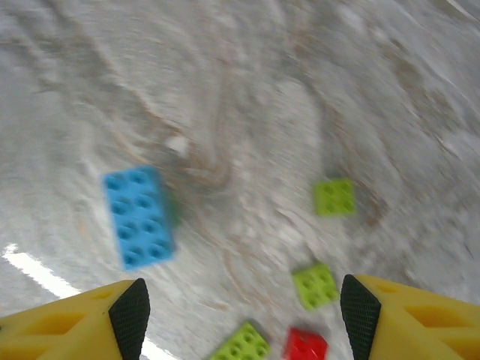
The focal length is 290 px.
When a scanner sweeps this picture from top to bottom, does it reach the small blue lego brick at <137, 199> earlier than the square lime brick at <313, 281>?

Yes

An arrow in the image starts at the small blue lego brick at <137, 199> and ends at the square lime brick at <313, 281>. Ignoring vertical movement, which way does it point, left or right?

Right

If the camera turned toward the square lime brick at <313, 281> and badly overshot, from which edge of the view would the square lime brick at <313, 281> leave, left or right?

Left

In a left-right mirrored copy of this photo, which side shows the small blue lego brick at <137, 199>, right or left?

Right

